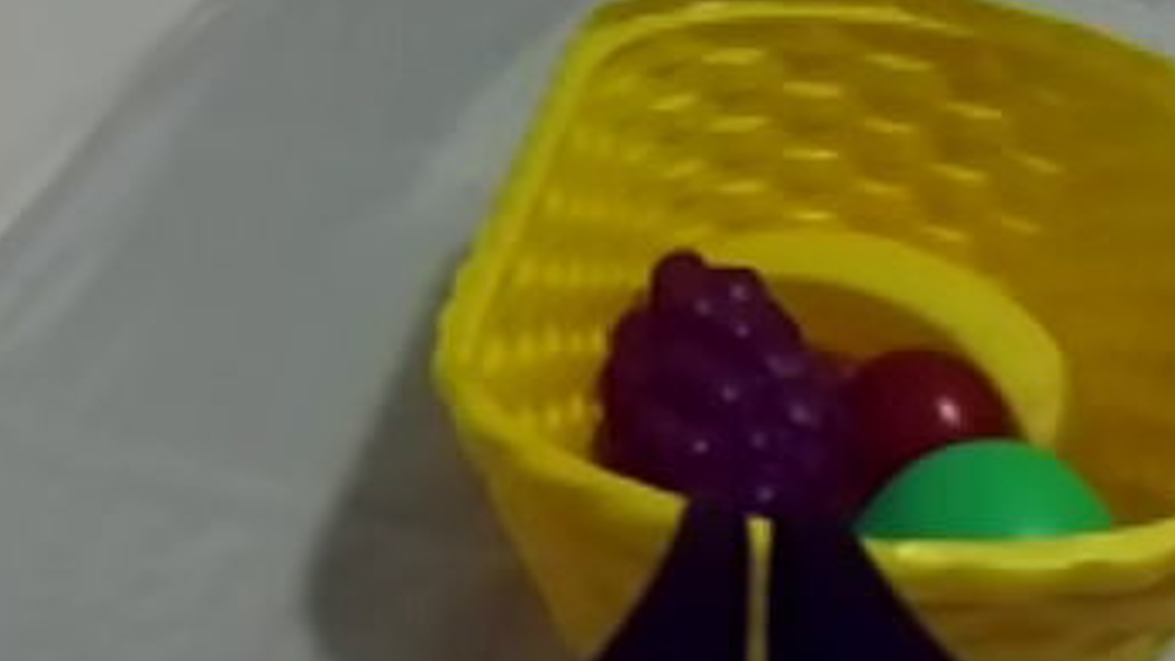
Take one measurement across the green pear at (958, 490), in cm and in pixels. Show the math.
Real size ≈ 4.9 cm
Opposite edges: (883, 490), (1088, 490)
Size in pixels = 1088 - 883 = 205 px
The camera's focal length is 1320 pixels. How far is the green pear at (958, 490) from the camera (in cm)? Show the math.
Distance = focal length × real size / size in pixels = 1320 × 4.9 / 205 = 31.6 cm
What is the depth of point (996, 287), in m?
0.43
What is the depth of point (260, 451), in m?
0.40
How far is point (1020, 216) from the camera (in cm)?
42.8
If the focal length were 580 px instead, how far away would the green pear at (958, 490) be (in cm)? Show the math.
Distance = focal length × real size / size in pixels = 580 × 4.9 / 205 = 13.9 cm
